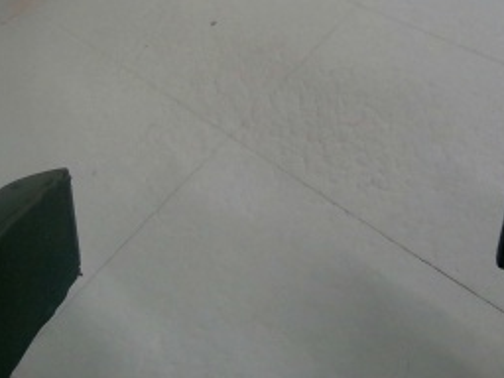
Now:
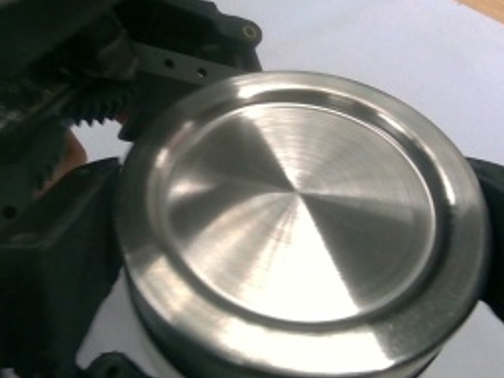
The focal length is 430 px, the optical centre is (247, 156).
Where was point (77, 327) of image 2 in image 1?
on the gripper
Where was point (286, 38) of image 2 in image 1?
out of view
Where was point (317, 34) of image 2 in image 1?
out of view
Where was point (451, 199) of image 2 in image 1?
out of view
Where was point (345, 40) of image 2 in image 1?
out of view
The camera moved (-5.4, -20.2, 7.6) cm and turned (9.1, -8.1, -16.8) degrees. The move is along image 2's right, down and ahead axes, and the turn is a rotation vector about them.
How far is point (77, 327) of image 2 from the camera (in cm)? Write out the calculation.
Match in image 1: it moves with the camera, so can't triangulate
Depth ≈ 6.7 cm
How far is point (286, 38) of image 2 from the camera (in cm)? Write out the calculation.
Match in image 1: out of view, so can't triangulate
Depth ≈ 39.6 cm
